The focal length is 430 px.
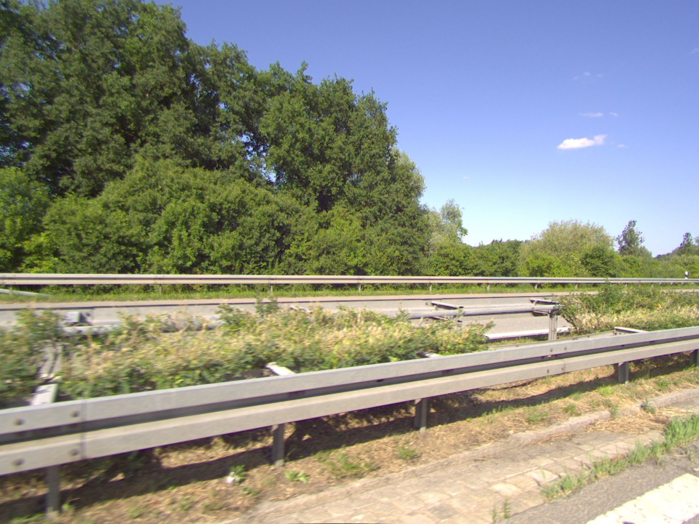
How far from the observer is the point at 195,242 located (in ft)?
56.1

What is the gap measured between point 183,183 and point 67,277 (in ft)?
22.4

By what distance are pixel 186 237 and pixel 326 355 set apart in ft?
50.3

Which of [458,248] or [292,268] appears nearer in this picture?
[292,268]

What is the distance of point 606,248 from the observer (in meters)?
38.3

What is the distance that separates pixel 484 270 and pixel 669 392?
22.1 metres

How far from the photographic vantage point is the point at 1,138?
79.0ft

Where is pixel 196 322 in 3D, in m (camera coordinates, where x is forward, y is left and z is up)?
(3.56, 1.28, -0.49)

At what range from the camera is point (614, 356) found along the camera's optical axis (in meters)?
4.67

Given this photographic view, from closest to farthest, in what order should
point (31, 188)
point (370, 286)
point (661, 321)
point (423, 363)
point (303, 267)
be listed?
point (423, 363)
point (661, 321)
point (31, 188)
point (303, 267)
point (370, 286)

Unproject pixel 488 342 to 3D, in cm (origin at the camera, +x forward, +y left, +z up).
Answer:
(412, -132, -73)

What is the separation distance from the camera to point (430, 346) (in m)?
3.75

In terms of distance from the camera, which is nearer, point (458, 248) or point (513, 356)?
point (513, 356)

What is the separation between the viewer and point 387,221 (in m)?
22.8

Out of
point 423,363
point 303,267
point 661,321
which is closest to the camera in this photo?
point 423,363

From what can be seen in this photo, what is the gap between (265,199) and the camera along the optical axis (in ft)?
64.5

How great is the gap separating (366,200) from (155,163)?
39.5 feet

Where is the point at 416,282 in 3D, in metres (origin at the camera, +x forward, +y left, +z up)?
(23.17, -3.56, -1.05)

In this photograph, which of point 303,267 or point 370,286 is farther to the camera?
point 370,286

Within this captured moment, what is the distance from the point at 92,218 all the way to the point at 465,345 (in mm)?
15663

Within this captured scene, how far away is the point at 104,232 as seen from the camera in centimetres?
1561

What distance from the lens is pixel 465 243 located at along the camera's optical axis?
85.9ft

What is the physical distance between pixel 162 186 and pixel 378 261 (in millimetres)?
10214
